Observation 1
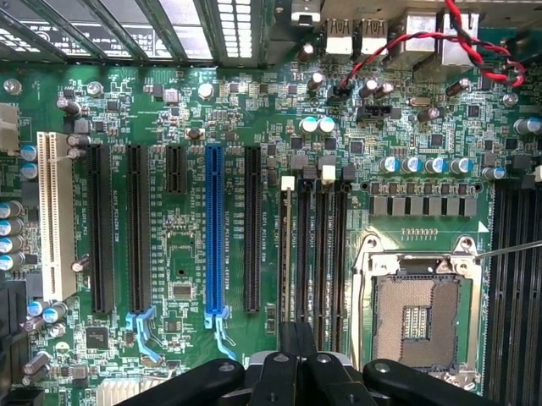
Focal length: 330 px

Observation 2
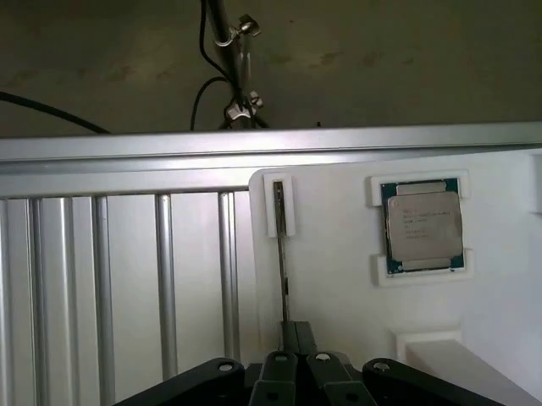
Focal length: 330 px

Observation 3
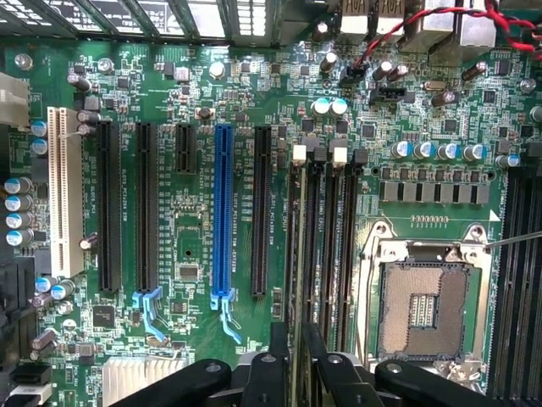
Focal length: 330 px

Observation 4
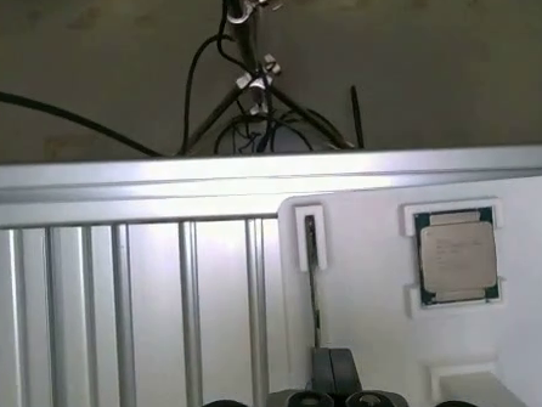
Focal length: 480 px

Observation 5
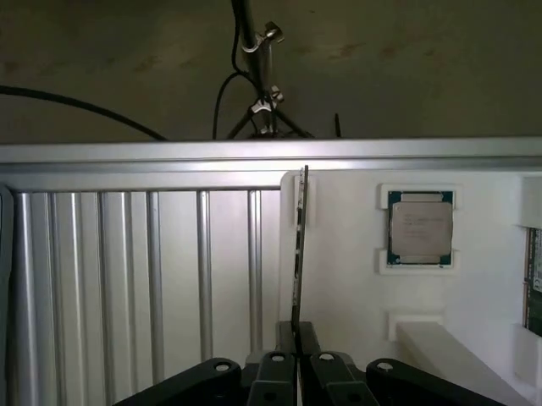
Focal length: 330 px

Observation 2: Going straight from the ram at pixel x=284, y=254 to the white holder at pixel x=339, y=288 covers 4.0 centimeters.
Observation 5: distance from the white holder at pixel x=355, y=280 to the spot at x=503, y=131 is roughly 111.9 centimeters
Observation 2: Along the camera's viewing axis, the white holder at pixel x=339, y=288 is 20.0 centimeters out.
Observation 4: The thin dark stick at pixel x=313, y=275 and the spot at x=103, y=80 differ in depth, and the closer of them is the thin dark stick at pixel x=313, y=275.
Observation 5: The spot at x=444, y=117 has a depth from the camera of 107.0 centimeters.
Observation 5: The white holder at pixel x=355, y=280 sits 24.3 centimeters from the camera.
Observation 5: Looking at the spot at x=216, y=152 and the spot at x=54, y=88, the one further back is the spot at x=54, y=88.
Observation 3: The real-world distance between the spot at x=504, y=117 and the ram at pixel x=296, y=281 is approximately 15.1 centimeters.
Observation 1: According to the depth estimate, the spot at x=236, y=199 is 18.7 centimeters from the camera.
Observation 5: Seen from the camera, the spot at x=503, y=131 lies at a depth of 106.9 centimeters.
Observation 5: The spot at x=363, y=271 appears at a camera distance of 24.3 centimeters.
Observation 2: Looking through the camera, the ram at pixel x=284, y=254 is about 19.5 centimeters away.
